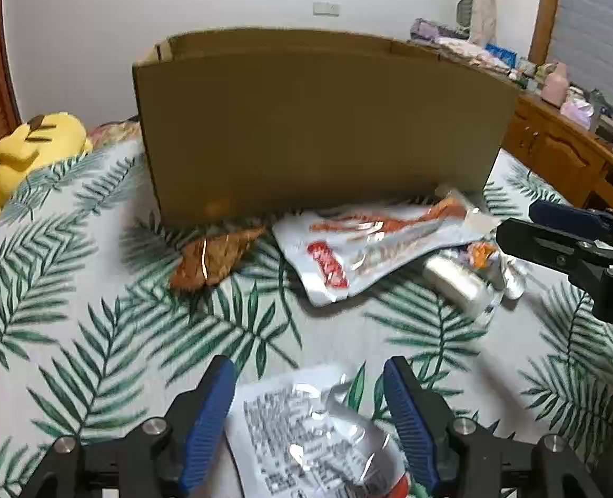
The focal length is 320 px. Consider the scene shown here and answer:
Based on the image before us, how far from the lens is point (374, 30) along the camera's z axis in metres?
1.774

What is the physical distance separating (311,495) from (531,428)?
0.126 meters

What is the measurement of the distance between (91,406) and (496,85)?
357 millimetres

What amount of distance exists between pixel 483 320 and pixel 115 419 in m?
0.219

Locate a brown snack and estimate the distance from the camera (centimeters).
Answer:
(211, 261), 17.9 centimeters

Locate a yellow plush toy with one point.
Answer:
(33, 150)

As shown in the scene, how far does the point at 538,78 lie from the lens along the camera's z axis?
4.195ft

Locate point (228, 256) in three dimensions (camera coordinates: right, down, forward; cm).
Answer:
(-4.6, 0.4, 18.9)

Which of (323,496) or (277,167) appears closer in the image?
(323,496)

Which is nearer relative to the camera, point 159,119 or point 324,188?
point 159,119

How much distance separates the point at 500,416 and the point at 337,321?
107 millimetres

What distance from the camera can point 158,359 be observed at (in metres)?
0.148

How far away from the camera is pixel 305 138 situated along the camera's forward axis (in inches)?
8.12

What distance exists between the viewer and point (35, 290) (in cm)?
17.1

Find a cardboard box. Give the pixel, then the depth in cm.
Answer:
[323,124], 20.2 cm

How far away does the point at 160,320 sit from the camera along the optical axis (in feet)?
0.546

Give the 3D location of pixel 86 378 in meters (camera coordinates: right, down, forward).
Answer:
(-0.118, 0.066, 0.133)

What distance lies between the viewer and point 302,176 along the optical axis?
0.749ft

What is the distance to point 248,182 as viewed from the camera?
0.713 ft

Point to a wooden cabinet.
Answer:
(576, 160)

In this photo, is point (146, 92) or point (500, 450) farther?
point (146, 92)
